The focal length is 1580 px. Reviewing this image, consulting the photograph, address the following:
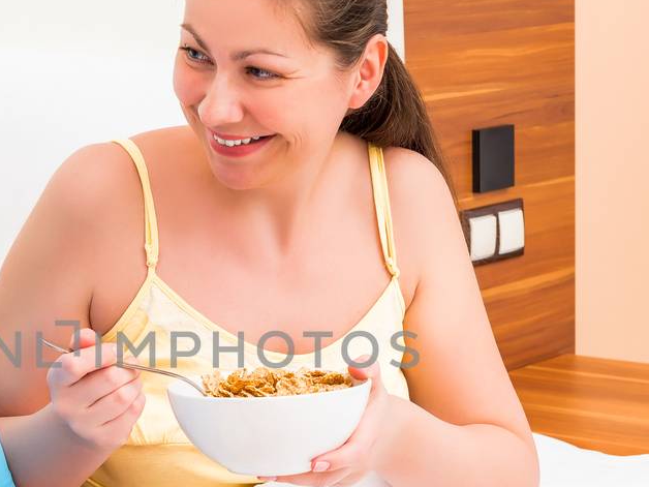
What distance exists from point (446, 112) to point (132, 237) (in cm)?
118

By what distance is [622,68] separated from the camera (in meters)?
3.47

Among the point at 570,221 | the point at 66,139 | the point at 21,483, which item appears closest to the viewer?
the point at 21,483

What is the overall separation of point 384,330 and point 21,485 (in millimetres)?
452

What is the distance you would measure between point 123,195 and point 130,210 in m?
0.02

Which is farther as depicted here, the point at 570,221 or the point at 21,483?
the point at 570,221

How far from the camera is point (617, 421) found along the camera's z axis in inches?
99.9

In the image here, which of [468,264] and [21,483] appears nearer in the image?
[21,483]

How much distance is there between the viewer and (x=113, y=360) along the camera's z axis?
1.43 metres

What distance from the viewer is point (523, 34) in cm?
303

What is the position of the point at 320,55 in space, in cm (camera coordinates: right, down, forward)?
(0, -20, 170)

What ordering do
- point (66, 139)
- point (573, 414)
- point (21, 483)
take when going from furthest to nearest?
point (573, 414), point (66, 139), point (21, 483)

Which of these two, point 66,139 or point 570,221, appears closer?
point 66,139

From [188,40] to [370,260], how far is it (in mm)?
336

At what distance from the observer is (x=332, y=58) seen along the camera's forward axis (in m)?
1.71

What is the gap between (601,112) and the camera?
3425mm

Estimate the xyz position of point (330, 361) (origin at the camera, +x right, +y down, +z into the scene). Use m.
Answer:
(0.01, 0.13, 1.75)

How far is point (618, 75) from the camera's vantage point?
3467 millimetres

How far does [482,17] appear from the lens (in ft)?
9.55

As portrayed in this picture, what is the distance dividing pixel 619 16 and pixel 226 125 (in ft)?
6.41

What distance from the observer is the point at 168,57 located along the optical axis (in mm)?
2302

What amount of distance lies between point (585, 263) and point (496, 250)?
555mm

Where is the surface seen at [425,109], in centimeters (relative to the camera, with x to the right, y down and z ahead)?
(12, -17, 201)
